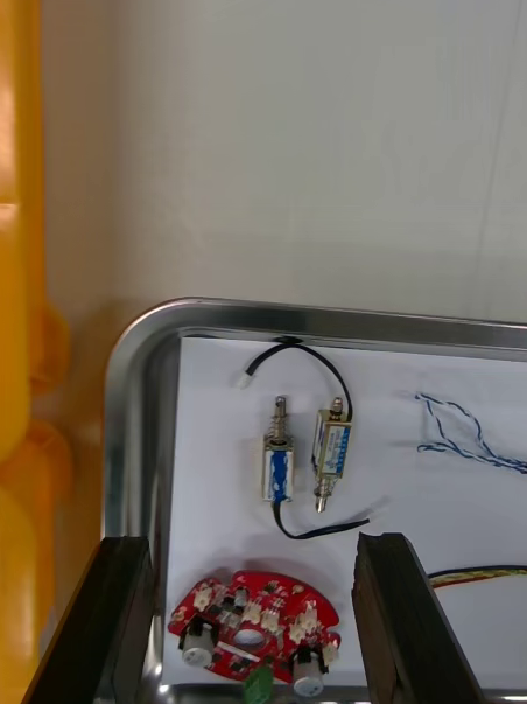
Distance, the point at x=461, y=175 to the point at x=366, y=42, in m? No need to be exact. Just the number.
0.07
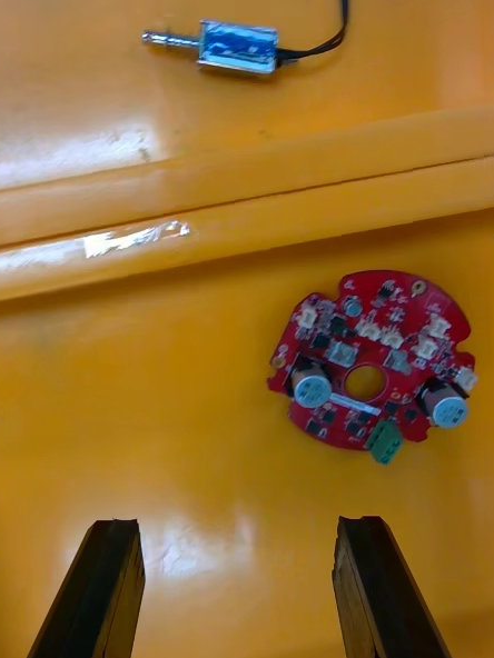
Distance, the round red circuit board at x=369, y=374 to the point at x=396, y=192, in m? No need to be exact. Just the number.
0.10
